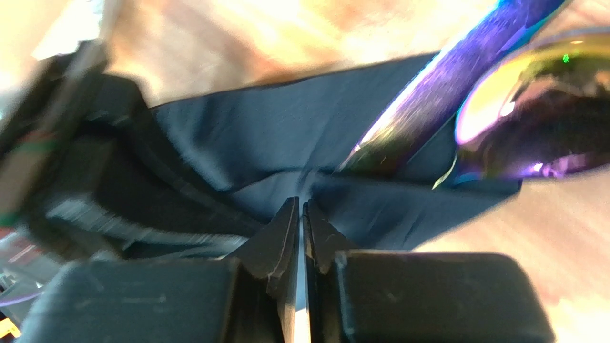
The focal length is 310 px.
**Question:** Tell me the distance from the viewpoint to the slim handle at (430, 96). (in inches) Roughly is fine. Write numbers in words.
**Answer:** Four inches

**Question:** How far off is the slim handle at (430, 96) from the surface at (190, 192) in inches? Roughly is fine. Write numbers in words.
**Answer:** Four inches

**Question:** Which of the rainbow spoon bowl at (533, 118) and the napkin at (286, 136) is at the front, depth-wise?
**Answer:** The rainbow spoon bowl

